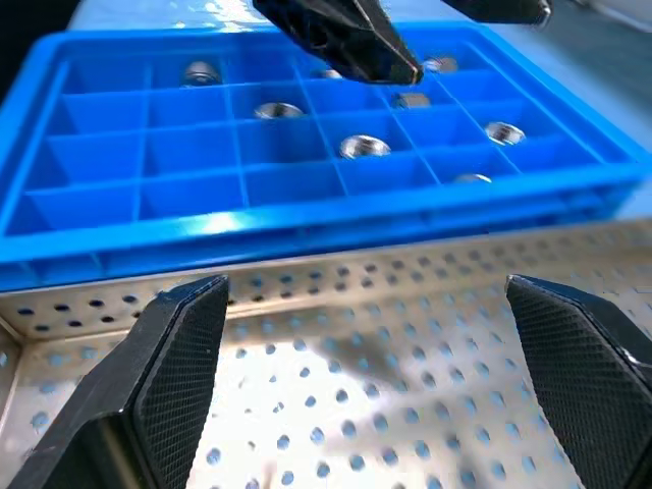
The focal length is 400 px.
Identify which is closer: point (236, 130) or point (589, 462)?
point (589, 462)

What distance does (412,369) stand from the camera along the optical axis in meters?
0.20

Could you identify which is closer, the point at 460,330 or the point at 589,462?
the point at 589,462

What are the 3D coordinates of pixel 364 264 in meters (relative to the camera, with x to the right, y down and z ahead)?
(0.021, 0.008, 0.202)

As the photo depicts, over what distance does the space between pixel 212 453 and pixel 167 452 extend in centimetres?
11.3

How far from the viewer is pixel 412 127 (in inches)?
11.03

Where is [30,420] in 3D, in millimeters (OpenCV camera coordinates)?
(-125, 73, 168)

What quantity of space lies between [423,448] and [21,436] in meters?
0.17

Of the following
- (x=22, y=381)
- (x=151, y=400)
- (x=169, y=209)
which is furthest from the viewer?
(x=169, y=209)

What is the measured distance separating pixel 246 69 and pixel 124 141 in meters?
0.12

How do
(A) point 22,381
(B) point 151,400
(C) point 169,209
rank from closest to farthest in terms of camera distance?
1. (B) point 151,400
2. (A) point 22,381
3. (C) point 169,209

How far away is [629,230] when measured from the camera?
23.0 cm

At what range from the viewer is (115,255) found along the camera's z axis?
0.578 feet

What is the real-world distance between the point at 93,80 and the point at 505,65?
12.72 inches

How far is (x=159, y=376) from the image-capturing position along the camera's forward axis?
0.209 feet

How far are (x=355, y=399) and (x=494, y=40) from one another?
0.32 meters

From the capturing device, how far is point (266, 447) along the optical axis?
167 millimetres

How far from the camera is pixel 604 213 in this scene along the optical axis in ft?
0.81

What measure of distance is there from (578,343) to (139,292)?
0.544ft

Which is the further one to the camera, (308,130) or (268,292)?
(308,130)

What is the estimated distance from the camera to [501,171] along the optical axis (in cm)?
25.8

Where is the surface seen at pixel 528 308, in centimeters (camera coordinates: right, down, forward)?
(4.9, 1.4, 9.4)

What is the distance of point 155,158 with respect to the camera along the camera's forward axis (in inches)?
9.60
